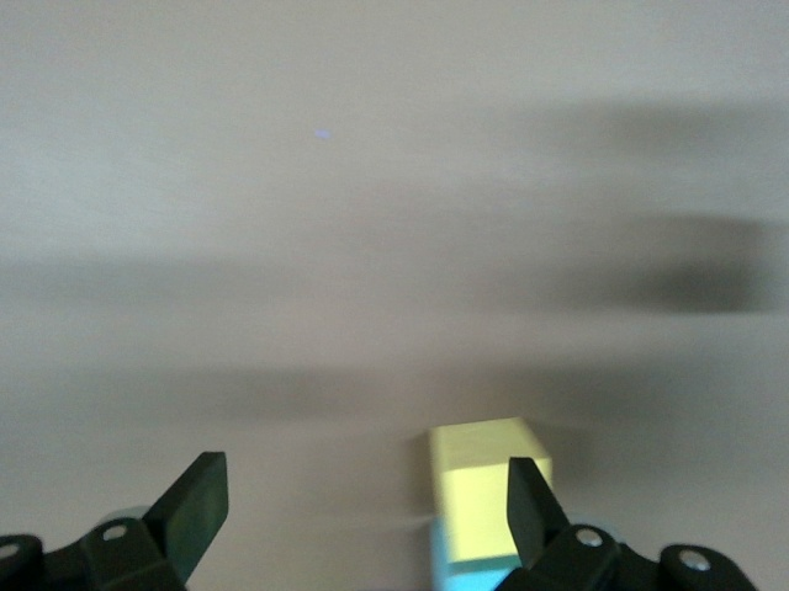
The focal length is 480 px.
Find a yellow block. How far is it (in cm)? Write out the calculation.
Location: (488, 448)
Opposite edges: (485, 421), (502, 555)
Apparent size = √((502 − 485)² + (555 − 421)²) = 135 px
Real size ≈ 8.6 cm
Distance = focal length × real size ÷ apparent size = 480 × 8.6 ÷ 135 = 30.6 cm
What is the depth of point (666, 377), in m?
0.343
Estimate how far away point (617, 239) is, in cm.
32.6
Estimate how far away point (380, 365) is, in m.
0.330
